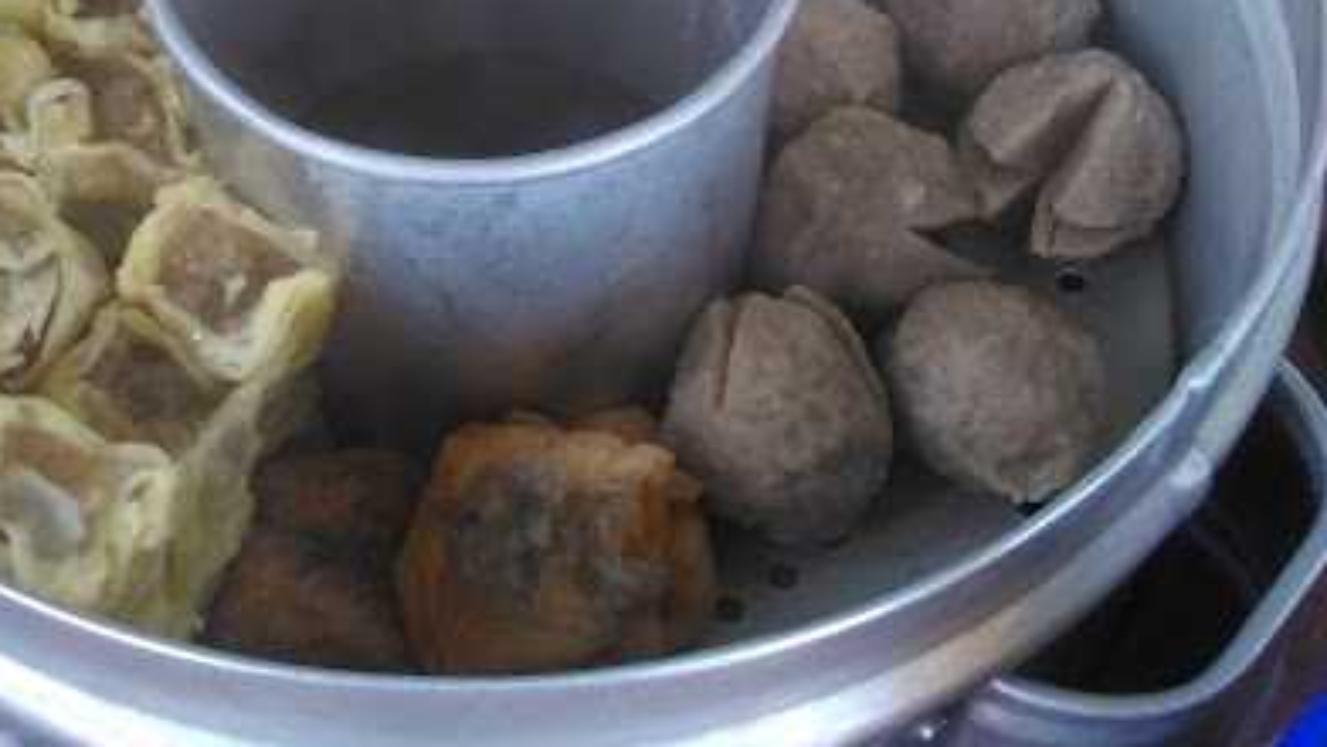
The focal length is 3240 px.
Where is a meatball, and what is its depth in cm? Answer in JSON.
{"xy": [782, 415], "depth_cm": 68.6}
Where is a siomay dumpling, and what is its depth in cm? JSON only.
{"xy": [55, 511], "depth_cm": 65.9}
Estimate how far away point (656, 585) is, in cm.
66.4
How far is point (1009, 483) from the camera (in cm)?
70.1
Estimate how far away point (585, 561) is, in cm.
66.0
